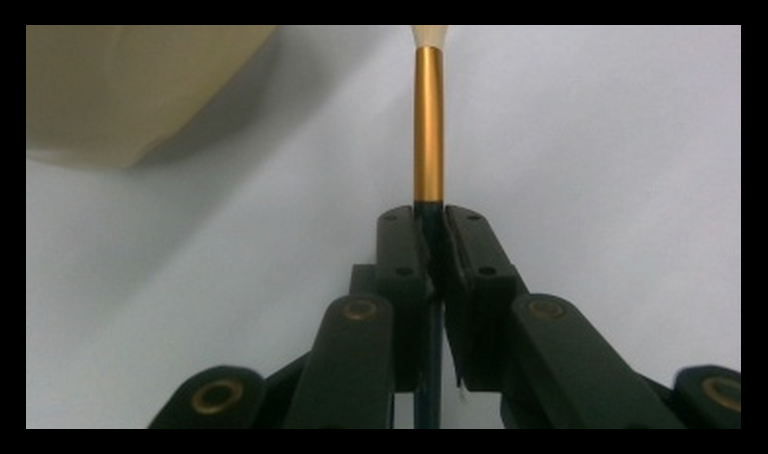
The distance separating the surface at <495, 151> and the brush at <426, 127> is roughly 64 mm.
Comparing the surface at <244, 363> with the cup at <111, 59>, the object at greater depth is the surface at <244, 363>.
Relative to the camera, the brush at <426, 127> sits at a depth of 84 mm.
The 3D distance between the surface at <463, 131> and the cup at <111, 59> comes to 99 mm.
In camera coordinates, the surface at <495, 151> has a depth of 141 mm.
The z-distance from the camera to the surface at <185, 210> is 128 mm.
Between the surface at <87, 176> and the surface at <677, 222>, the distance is 193 mm.
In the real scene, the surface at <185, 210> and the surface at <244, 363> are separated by 49 mm, point to point.
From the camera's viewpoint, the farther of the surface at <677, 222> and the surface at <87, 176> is the surface at <677, 222>.
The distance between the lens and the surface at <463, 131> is 139 mm.
